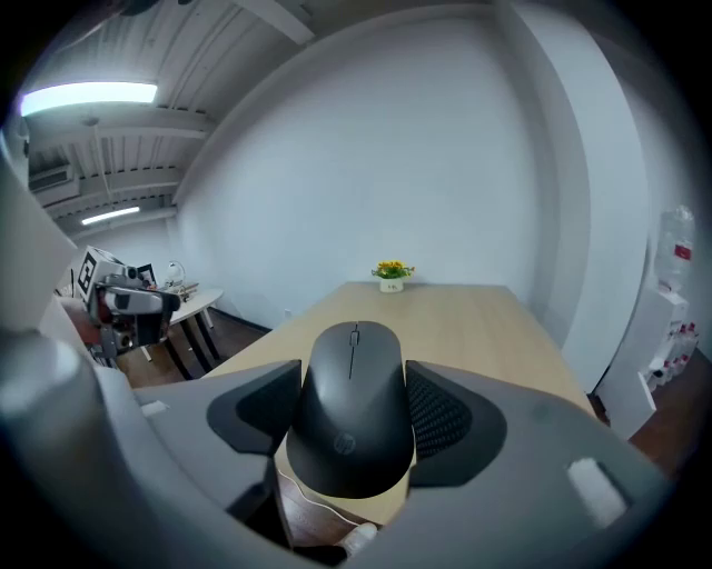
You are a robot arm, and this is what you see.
Locate the black computer mouse and estimate the distance from the camera (mm).
(354, 412), 68 millimetres

how much behind the spot at (464, 178) is the spot at (290, 296)
(in mm)
778

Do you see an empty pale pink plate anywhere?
no

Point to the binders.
not in view

